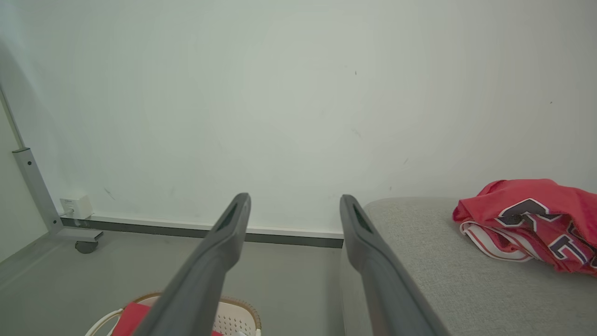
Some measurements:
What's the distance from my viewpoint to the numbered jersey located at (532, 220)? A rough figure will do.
approximately 10 inches

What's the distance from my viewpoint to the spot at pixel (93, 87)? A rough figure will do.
approximately 27 inches

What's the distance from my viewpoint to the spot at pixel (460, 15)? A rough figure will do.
approximately 21 inches

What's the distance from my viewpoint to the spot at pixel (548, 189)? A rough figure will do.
approximately 10 inches

